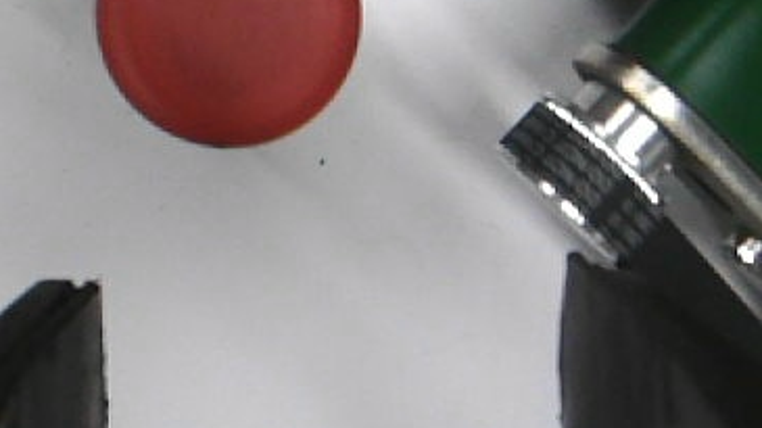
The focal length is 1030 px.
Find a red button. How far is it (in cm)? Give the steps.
Position in the image: (230, 11)
Opposite edges: (99, 14), (360, 14)
Span in pixels = 360 - 99 = 261 px
Real span ≈ 3.8 cm
Distance = focal length * real span / span in pixels = 1030 * 3.8 / 261 = 15.0 cm
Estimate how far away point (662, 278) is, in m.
0.179
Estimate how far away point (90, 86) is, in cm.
22.3
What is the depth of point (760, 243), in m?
0.181
